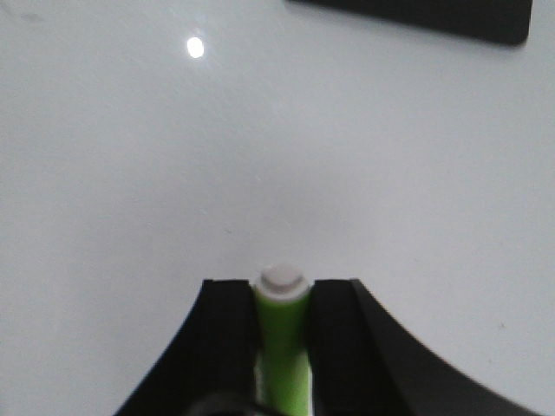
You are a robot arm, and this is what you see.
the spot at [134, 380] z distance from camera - 254mm
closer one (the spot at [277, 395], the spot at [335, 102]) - the spot at [277, 395]
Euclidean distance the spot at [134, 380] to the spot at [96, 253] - 79mm
